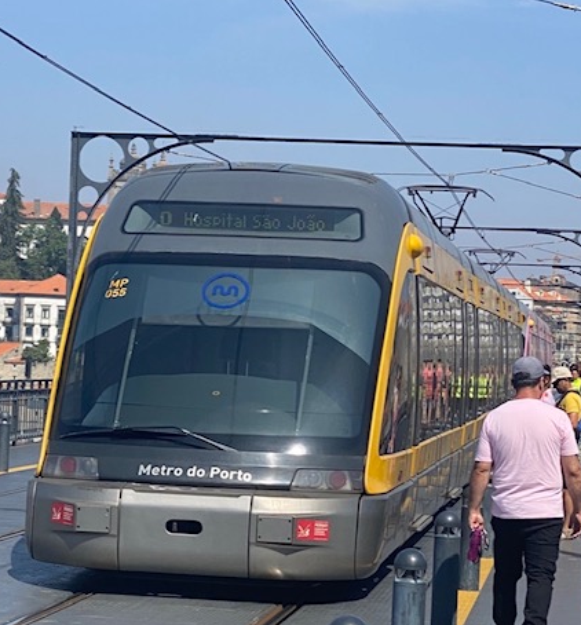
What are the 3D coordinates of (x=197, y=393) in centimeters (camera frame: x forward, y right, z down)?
(1073, -63, 54)

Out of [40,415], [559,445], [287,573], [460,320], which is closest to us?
[559,445]

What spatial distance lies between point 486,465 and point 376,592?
10.2ft

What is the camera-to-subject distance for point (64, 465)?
35.0 ft

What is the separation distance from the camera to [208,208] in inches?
453

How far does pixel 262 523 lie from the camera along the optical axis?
33.5 ft

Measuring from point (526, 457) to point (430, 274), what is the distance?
4.95 meters

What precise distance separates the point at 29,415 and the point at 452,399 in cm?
1295

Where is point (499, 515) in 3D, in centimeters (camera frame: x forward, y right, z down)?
(876, 114, 111)

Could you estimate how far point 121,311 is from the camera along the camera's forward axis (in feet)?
36.5

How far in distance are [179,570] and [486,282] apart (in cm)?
1152

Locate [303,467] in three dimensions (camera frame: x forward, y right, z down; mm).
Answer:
(10433, 85, 1011)

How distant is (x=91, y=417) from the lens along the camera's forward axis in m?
10.8

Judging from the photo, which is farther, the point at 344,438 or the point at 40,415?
the point at 40,415

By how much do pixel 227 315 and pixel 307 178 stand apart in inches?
54.1

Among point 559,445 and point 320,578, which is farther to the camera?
point 320,578

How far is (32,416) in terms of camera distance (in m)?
27.4

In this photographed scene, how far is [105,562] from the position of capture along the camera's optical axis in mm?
10398

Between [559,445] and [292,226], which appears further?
[292,226]

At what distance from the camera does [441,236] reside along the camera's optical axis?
15615mm

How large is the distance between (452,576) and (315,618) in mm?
1340

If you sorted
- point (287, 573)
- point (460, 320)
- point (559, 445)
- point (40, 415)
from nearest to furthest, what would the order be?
point (559, 445)
point (287, 573)
point (460, 320)
point (40, 415)

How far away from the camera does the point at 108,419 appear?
10.8 metres
